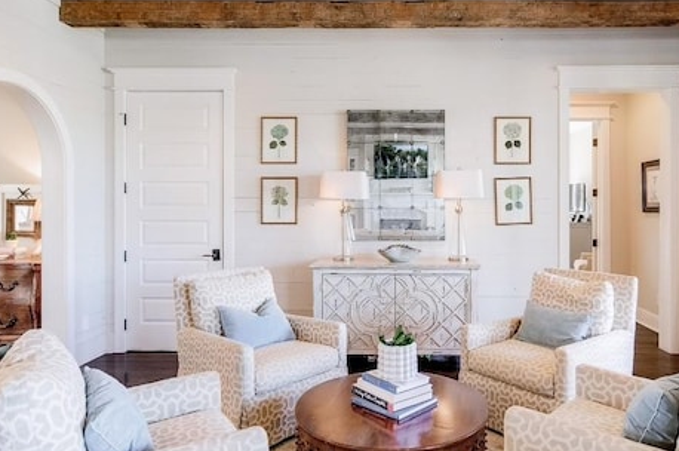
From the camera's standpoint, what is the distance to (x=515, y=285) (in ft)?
14.7

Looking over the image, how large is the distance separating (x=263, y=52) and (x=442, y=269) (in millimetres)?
2441

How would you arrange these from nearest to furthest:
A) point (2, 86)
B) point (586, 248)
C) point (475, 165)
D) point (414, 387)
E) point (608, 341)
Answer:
point (414, 387)
point (608, 341)
point (2, 86)
point (475, 165)
point (586, 248)

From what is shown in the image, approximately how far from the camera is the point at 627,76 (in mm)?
4350

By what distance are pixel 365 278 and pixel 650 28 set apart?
10.6 feet

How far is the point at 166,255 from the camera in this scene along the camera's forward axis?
4626 millimetres

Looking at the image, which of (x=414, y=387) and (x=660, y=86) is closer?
(x=414, y=387)

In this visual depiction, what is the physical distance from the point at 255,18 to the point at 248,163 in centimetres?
120

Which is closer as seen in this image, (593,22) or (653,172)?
(593,22)

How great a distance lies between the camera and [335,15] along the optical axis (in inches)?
160

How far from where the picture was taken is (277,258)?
461cm

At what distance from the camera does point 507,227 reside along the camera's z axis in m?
4.48

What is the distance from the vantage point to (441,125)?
4.47m

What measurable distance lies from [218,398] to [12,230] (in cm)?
390

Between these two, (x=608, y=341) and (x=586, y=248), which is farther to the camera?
(x=586, y=248)

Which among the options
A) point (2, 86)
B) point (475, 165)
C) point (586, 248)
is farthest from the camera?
point (586, 248)

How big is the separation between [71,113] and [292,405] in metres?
3.05

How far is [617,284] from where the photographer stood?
2996 millimetres

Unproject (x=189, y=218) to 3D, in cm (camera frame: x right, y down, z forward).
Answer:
(-133, -6, 462)

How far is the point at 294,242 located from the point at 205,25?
191cm

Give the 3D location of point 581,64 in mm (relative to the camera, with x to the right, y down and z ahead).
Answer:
(2100, -1391, 4400)

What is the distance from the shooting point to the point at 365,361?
4251mm

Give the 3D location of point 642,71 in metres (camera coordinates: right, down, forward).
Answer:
(2.60, -1.32, 4.34)
